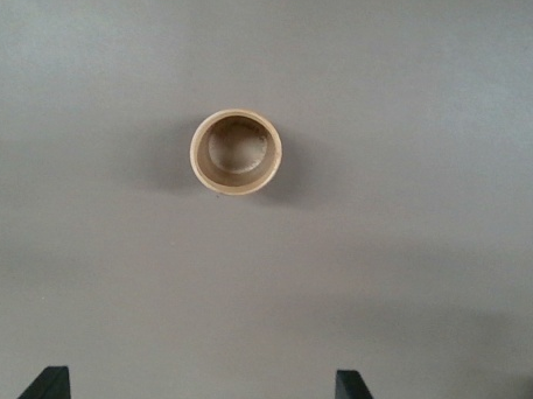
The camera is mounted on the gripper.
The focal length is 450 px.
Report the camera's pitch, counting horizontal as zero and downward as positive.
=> Roughly 80°.
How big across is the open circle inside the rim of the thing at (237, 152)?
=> Roughly 7.3 cm.
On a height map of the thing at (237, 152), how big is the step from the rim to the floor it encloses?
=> Roughly 11.5 cm.
